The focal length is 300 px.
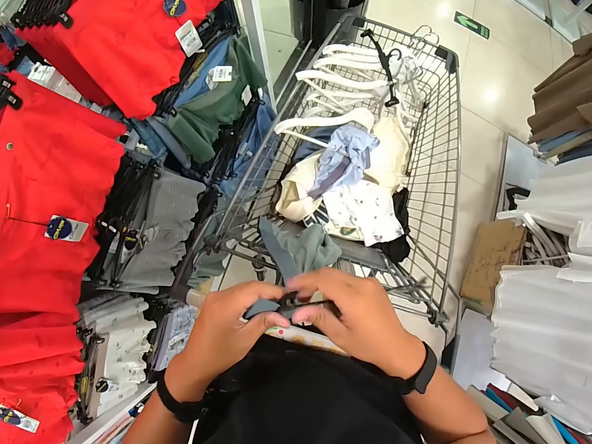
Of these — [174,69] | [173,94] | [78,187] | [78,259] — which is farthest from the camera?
[173,94]

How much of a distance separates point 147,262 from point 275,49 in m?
1.39

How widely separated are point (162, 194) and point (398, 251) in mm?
617

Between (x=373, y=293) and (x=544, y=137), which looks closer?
(x=373, y=293)

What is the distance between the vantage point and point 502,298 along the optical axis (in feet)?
3.04

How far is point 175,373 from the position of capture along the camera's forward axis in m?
0.28

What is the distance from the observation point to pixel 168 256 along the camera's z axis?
2.498 ft

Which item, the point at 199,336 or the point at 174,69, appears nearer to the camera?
the point at 199,336

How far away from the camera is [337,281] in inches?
11.04

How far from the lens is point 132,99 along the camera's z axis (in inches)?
16.22

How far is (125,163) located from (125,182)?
0.146 ft

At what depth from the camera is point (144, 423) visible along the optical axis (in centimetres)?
27.9

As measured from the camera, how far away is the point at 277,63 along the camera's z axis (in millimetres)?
1526

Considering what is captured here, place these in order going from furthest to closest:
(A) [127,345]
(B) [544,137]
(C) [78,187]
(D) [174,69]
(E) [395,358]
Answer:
1. (B) [544,137]
2. (A) [127,345]
3. (D) [174,69]
4. (C) [78,187]
5. (E) [395,358]

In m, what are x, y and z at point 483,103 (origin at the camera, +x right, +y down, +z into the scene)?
(1.152, -0.753, 1.514)

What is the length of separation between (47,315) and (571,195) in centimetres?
183.7

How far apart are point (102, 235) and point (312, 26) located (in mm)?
1337

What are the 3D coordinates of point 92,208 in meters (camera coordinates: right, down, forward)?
(-0.345, -0.027, 0.427)

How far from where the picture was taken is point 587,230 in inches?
21.96

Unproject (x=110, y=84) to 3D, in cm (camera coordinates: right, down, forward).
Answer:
(-28.6, -21.3, 36.5)

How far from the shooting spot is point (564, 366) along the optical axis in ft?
1.77

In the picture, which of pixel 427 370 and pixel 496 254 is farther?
pixel 496 254

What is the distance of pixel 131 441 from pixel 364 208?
0.75m
